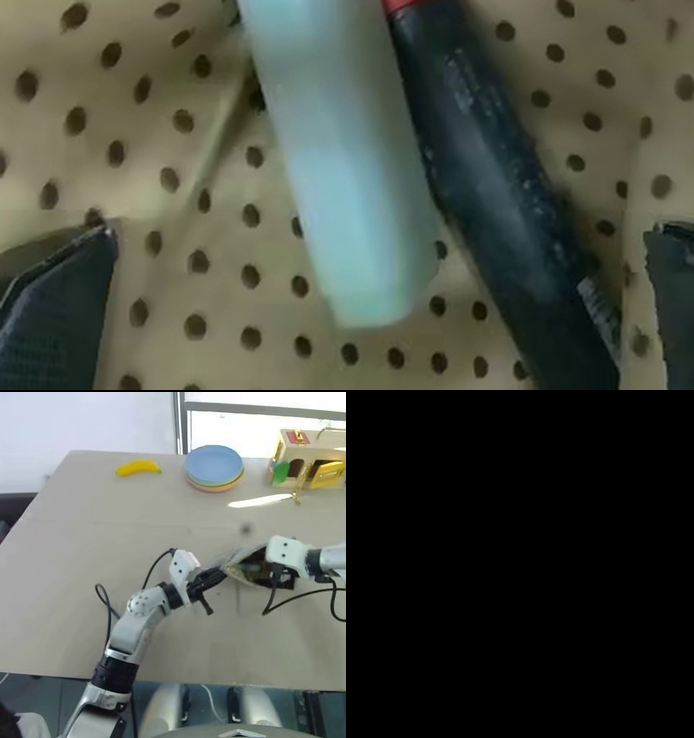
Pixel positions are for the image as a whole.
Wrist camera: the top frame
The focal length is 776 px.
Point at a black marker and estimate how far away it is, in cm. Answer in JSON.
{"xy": [492, 198], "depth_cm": 11.5}
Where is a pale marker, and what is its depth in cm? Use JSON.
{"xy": [309, 80], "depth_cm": 11.5}
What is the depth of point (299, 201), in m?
0.11
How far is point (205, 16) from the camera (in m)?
0.11
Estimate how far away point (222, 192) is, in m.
0.11
